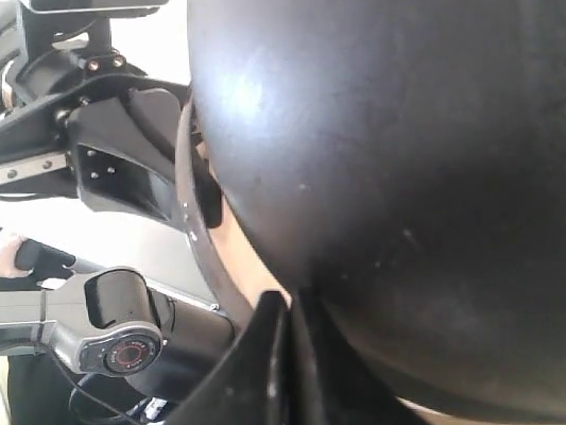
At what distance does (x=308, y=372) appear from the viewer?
0.085m

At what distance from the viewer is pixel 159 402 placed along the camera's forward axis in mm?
676

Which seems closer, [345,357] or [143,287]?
[345,357]

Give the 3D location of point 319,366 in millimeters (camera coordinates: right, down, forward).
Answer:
(6, 24, 85)

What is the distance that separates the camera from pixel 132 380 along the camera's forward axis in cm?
63.8

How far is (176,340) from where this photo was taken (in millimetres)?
639

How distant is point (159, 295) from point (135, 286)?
0.033 metres

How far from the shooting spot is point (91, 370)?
0.568m

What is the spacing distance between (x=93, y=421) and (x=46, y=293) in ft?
0.589

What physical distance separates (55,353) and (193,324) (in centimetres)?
16.0

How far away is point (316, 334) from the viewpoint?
0.311 feet

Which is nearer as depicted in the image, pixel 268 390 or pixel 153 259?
pixel 268 390

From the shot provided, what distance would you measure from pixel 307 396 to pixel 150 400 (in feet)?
2.196

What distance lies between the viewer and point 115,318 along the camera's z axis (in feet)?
1.930

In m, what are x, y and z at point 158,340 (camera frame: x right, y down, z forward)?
(-0.140, 0.144, 0.604)

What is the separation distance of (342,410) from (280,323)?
0.096 ft

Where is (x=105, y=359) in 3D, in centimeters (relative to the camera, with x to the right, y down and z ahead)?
(-18.8, 15.6, 57.3)

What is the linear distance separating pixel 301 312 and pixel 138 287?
1.886ft

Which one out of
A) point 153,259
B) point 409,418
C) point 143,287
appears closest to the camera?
point 409,418

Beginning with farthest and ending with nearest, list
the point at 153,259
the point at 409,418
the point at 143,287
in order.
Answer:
1. the point at 153,259
2. the point at 143,287
3. the point at 409,418

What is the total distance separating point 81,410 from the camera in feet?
2.166

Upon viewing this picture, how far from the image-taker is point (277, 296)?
4.39 inches
